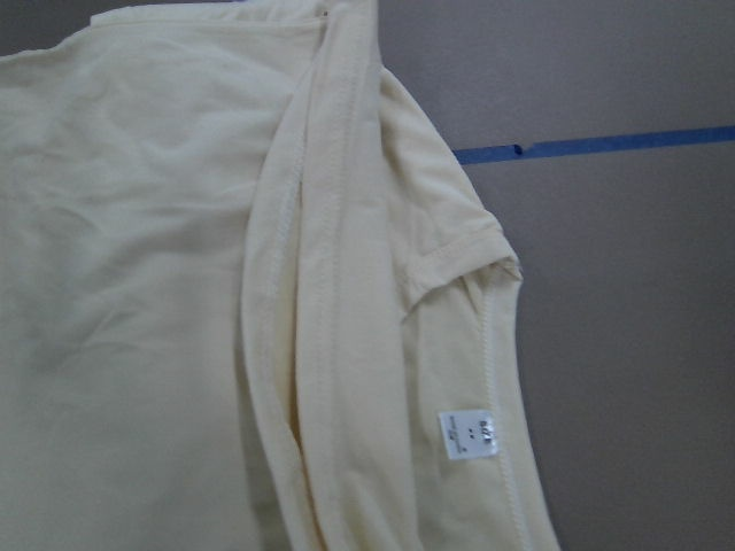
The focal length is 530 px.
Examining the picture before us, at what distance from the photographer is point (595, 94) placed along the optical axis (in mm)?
316

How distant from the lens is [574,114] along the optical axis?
31.1cm

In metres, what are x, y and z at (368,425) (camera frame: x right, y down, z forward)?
(0.000, 0.068, 0.240)

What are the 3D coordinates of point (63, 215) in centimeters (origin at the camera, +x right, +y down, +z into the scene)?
(-16.2, -3.1, 28.2)

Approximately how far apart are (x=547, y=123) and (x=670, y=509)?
0.681 ft

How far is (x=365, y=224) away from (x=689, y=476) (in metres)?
0.191

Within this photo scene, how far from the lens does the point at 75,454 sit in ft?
0.757

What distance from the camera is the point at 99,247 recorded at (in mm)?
271

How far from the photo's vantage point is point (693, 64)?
326 mm

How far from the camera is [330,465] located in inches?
9.13

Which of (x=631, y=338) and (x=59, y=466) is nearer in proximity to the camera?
(x=59, y=466)

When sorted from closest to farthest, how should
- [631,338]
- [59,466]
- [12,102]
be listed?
[59,466]
[631,338]
[12,102]

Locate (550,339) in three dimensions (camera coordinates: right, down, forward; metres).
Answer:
(0.089, 0.032, 0.260)

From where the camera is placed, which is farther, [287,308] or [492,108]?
[492,108]

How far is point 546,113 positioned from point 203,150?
196 mm

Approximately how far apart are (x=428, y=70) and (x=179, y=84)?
14.7 cm

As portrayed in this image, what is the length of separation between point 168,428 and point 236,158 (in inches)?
5.53

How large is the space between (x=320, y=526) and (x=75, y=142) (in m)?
0.245

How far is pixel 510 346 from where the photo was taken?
0.256 metres

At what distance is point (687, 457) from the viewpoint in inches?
9.48

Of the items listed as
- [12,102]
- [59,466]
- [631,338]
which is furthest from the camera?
[12,102]

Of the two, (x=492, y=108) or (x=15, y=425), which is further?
(x=492, y=108)

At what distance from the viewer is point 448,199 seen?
0.912ft
